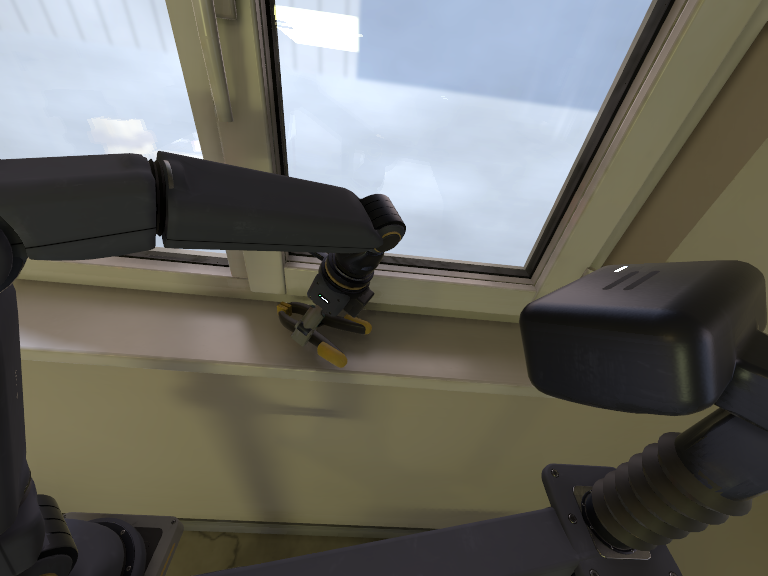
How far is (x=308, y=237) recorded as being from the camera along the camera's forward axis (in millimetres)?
263

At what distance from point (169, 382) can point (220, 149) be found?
45.6cm

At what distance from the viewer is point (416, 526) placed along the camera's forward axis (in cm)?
117.2

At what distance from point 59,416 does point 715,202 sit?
1.21 metres

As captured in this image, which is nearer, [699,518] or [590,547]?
[699,518]

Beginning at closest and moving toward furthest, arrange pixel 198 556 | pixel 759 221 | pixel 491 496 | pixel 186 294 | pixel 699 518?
pixel 699 518, pixel 759 221, pixel 186 294, pixel 491 496, pixel 198 556

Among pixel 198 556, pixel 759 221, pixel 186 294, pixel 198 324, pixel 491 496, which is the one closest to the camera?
pixel 759 221

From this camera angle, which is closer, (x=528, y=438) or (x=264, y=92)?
(x=264, y=92)

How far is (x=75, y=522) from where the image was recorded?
35.1 cm

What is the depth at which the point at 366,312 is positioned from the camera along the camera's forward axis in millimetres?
586

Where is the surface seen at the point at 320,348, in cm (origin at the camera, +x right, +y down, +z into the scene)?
(-9.4, 9.0, 45.7)

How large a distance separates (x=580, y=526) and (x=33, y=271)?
82.7 cm

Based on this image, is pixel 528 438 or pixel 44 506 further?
pixel 528 438

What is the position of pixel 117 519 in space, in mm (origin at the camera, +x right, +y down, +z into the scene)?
(-346, 300, 400)

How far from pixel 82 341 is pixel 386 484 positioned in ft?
2.67

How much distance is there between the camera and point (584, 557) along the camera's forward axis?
6.71 inches

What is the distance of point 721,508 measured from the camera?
0.415 ft

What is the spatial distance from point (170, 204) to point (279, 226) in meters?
0.07

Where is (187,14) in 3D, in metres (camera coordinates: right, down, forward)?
(-0.208, -0.289, 0.325)

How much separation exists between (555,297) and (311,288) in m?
0.31

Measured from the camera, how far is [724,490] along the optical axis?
0.409 ft

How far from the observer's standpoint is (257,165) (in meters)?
0.40

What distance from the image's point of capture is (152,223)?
18.6 cm
